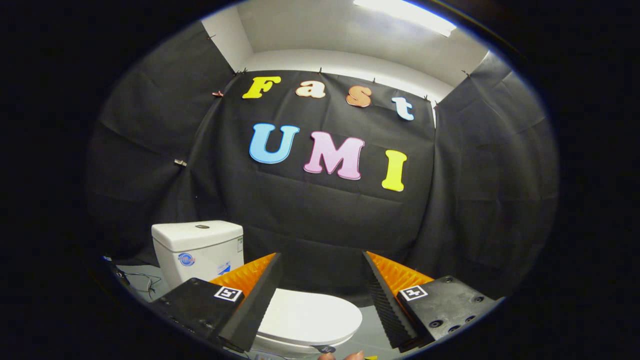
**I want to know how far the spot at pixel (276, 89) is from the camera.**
1.043 m

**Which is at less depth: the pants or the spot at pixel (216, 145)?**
pants not found

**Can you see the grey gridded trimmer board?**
no

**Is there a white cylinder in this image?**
no

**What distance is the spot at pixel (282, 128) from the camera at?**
0.993 m

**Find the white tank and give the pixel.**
(200, 247)

